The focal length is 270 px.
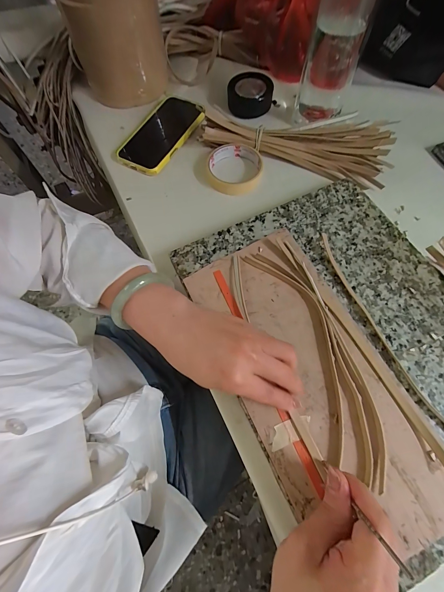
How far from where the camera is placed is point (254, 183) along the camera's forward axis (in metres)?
0.397

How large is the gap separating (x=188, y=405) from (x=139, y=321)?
0.657 feet

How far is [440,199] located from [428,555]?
40.9 centimetres

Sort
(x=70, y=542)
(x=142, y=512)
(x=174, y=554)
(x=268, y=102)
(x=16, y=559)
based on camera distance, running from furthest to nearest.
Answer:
(x=268, y=102), (x=174, y=554), (x=142, y=512), (x=70, y=542), (x=16, y=559)

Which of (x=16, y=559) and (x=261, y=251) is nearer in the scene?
(x=16, y=559)

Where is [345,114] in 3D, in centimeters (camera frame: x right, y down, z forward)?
(19.8, -29.2, 43.1)

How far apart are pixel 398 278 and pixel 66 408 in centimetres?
36.7

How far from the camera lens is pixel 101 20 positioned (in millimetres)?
398

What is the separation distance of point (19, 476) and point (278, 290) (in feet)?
0.892

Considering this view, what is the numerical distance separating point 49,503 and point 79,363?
4.18 inches

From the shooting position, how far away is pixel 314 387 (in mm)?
273

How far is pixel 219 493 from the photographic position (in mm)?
382

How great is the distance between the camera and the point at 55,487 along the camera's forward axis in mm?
186

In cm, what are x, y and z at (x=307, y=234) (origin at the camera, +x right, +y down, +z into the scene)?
(10.9, -7.9, 34.4)

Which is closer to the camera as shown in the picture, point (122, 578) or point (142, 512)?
point (122, 578)

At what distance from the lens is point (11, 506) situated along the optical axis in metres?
0.165

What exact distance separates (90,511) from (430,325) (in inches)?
14.10

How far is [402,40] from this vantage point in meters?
0.442

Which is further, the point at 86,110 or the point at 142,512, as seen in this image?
the point at 86,110

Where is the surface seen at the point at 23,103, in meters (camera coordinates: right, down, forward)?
(-0.455, -0.443, 0.616)

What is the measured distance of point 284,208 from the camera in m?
0.359

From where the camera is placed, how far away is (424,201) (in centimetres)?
37.9

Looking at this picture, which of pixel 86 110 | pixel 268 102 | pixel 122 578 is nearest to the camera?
pixel 122 578
